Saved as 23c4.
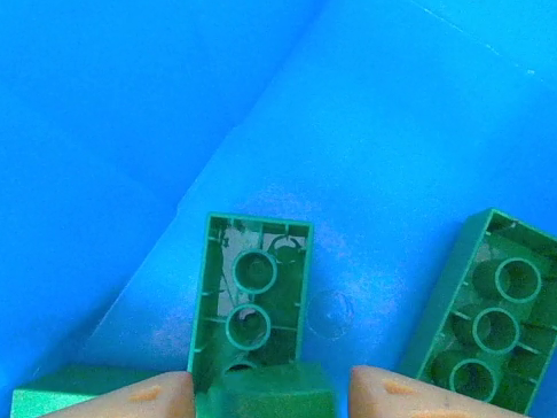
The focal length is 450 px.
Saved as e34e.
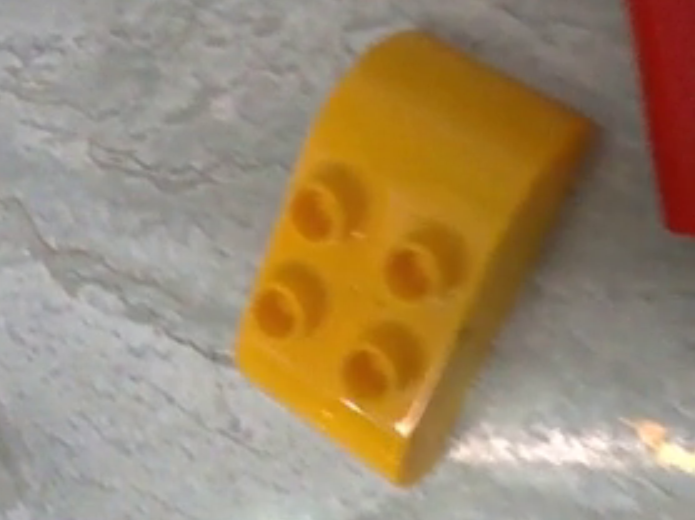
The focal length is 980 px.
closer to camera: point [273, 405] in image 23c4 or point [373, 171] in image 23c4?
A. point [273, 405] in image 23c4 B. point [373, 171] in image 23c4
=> A. point [273, 405] in image 23c4
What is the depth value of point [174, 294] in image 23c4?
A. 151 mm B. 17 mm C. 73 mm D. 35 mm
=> A. 151 mm
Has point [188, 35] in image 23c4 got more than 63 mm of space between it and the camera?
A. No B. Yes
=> B. Yes
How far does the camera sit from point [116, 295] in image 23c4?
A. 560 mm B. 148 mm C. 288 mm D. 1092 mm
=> B. 148 mm
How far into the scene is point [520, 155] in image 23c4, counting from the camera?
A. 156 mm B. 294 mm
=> A. 156 mm
